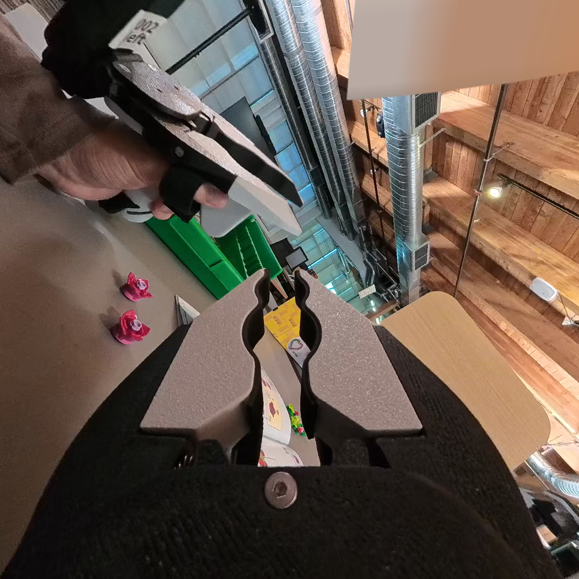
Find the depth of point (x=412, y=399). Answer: Point (x=412, y=399) sits about 7.1 cm away.
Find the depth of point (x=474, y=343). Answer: Point (x=474, y=343) sits about 58.3 cm away.
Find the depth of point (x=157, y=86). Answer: Point (x=157, y=86) sits about 18.5 cm away.
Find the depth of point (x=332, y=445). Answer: Point (x=332, y=445) sits about 7.5 cm away.
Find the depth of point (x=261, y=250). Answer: Point (x=261, y=250) sits about 48.0 cm away.
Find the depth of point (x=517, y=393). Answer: Point (x=517, y=393) sits about 55.2 cm away.
